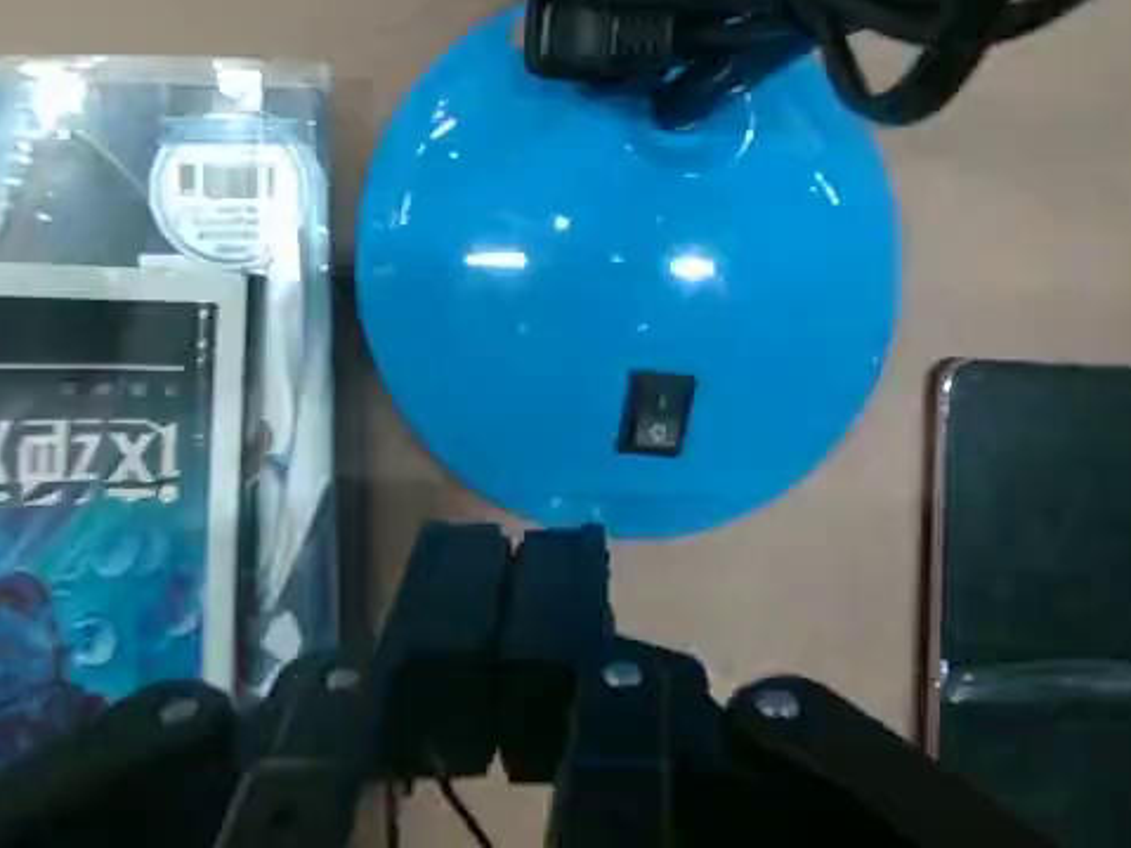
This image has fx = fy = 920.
<question>How far back from the lens is the black phone (inches)?</question>
<answer>9.7</answer>
<question>How far back from the lens is the blue-pictured leaflet (inches)?</question>
<answer>7.6</answer>
<question>How far back from the lens is the small black switch (inches)?</question>
<answer>7.8</answer>
<question>How wide is the small black switch where the fingers would close on it (inches)?</question>
<answer>0.6</answer>
<question>How far off is the blue-pictured leaflet seen at [20, 421] from the black phone seen at [1058, 542] (inches)?</question>
<answer>10.2</answer>
